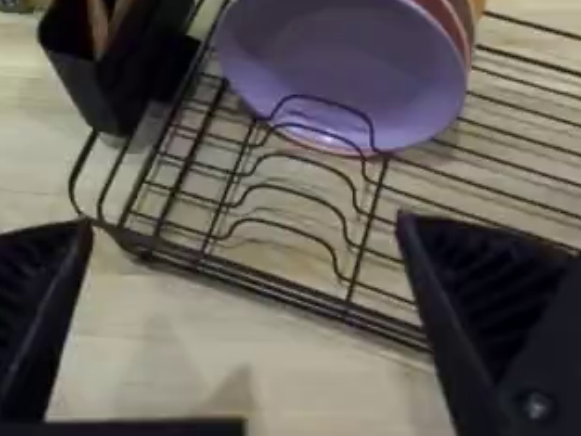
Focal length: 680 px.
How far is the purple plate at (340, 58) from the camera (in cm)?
46.1
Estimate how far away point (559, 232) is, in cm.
51.7
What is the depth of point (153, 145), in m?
0.536
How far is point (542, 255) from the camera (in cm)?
15.0
